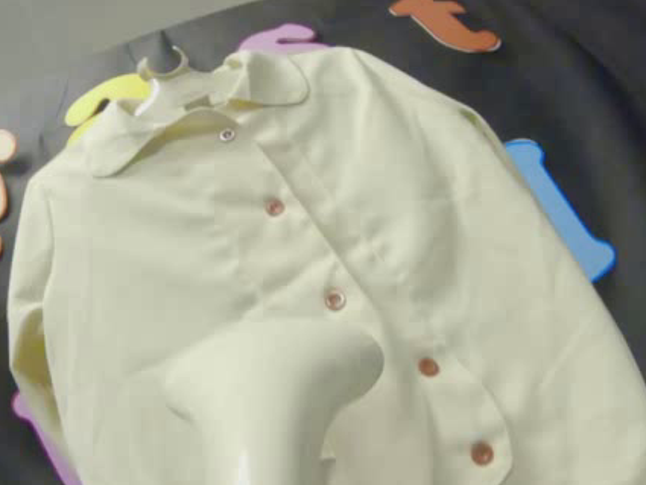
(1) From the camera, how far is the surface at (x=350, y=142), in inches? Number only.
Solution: 17.0
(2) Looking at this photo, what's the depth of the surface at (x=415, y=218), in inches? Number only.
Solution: 15.0
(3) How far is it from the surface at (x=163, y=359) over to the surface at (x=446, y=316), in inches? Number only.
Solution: 7.8
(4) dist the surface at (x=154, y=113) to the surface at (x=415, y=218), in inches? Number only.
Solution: 10.9
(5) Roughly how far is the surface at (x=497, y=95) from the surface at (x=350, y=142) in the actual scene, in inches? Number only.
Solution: 24.7
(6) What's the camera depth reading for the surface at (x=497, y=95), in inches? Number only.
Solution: 35.9
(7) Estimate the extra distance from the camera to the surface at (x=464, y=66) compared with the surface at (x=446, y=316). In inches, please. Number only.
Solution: 24.1
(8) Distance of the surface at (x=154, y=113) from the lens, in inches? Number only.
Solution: 18.2
